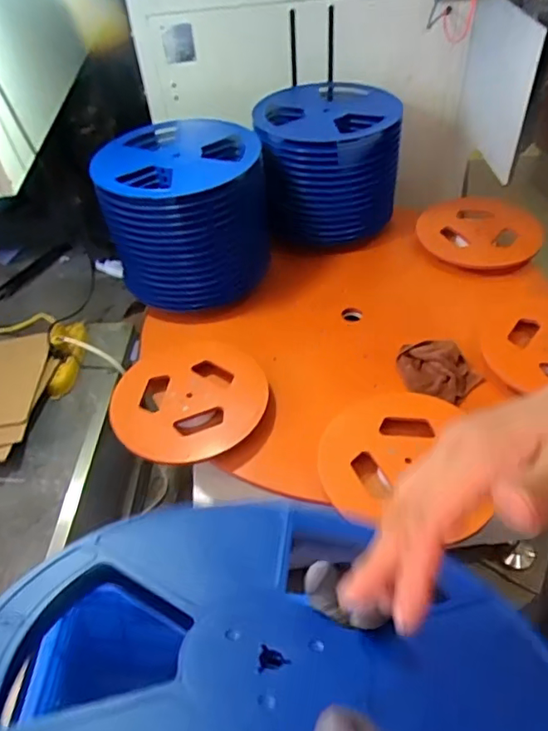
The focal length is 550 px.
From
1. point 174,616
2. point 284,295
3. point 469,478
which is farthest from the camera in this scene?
point 284,295

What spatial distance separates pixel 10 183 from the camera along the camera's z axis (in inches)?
38.81

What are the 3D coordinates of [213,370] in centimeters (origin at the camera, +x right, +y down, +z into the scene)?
(-11.3, 0.9, 103.4)

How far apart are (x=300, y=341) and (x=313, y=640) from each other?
79.9 cm

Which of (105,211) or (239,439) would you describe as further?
(105,211)

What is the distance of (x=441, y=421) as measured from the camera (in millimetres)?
904

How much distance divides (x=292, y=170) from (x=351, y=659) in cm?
103.8

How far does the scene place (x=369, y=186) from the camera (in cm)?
123.4

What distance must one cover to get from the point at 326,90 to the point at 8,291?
1.562 m

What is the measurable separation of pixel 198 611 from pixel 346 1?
141.7cm

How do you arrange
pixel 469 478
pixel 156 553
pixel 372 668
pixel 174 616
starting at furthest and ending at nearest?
pixel 156 553 → pixel 174 616 → pixel 372 668 → pixel 469 478

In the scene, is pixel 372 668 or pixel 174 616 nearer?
pixel 372 668

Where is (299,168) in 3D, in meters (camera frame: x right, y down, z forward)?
(0.054, -0.419, 1.169)

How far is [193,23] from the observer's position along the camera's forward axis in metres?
1.431

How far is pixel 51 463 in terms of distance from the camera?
99.5cm

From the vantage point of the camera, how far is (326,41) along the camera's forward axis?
144.0 centimetres

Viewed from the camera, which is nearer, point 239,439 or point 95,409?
point 239,439

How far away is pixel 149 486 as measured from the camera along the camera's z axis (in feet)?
4.672

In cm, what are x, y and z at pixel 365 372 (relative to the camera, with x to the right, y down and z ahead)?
(17.5, 1.3, 105.0)

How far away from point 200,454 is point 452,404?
42.6 cm

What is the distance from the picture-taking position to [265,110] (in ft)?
4.181

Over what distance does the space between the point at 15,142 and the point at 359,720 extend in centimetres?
100.4

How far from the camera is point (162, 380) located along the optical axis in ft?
3.333
